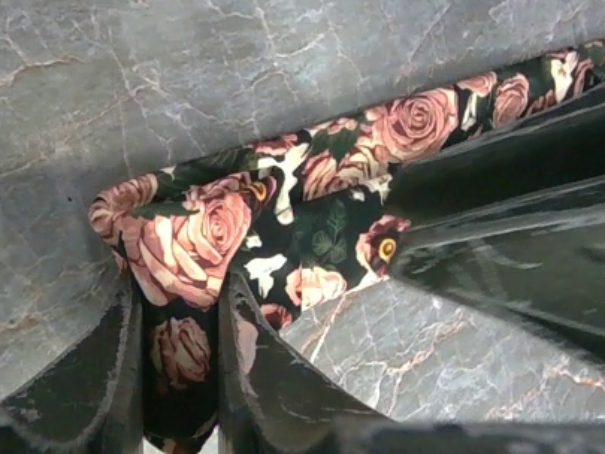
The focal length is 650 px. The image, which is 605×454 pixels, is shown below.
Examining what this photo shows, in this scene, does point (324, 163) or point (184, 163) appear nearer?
point (184, 163)

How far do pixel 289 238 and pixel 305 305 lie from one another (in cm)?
2.0

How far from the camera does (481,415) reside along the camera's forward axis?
10.54 inches

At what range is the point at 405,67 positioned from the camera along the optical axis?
0.218 meters

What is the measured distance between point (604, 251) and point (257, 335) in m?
0.067

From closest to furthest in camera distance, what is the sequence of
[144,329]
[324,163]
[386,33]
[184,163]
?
[144,329], [184,163], [324,163], [386,33]

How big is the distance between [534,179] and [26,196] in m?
0.113

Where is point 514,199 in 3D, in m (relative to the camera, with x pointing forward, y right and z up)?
(0.132, 0.040, 0.005)

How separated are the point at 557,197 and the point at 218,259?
63mm

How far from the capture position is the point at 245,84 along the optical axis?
0.591ft

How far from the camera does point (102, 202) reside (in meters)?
0.144

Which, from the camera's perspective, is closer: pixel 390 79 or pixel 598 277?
pixel 598 277

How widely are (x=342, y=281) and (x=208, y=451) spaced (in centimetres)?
6.4

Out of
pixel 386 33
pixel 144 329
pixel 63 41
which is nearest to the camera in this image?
pixel 144 329

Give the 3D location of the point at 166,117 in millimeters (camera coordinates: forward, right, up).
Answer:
(166, -36, 29)

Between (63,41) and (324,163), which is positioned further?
(324,163)

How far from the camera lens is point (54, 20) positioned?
14.5 centimetres

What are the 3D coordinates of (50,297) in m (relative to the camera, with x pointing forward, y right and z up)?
(0.153, -0.063, -0.018)

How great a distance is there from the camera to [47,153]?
5.83 inches

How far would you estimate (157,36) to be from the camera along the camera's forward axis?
0.530 feet

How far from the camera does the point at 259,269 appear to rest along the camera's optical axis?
0.556 feet

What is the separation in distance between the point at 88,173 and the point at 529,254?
0.329 feet

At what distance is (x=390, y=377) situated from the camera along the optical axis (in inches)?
9.16
